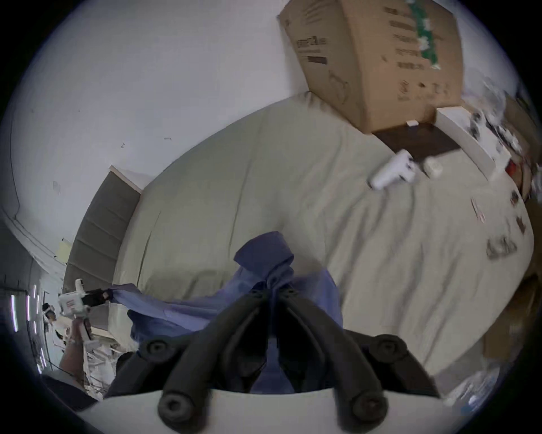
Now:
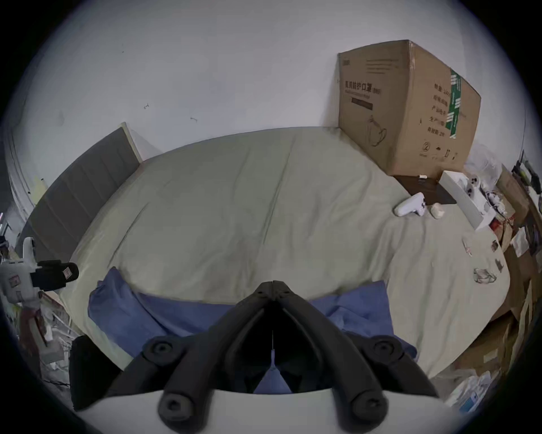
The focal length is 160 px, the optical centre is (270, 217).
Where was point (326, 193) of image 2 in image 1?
[287, 184]
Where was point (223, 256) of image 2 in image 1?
[203, 272]
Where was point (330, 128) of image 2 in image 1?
[300, 96]
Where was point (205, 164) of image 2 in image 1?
[186, 180]
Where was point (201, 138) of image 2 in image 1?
[183, 150]
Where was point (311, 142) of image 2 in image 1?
[278, 121]
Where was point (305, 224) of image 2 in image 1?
[264, 227]
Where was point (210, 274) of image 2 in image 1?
[197, 288]
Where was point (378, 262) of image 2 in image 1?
[341, 260]
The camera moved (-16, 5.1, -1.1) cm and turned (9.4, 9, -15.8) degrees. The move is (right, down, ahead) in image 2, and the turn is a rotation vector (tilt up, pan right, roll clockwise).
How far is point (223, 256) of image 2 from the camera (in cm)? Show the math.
Same point in image 1: (203, 272)
Lens distortion: too large to triangulate
Depth ≈ 31.7 cm
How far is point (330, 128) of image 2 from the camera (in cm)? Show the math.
Same point in image 1: (300, 96)
Lens distortion: too large to triangulate
Depth ≈ 83.7 cm
